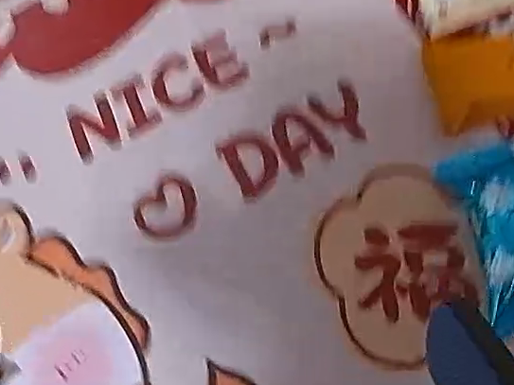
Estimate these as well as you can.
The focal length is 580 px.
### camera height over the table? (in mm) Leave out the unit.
227

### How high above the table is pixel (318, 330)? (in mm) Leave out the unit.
0

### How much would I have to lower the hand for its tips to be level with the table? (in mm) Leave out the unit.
97

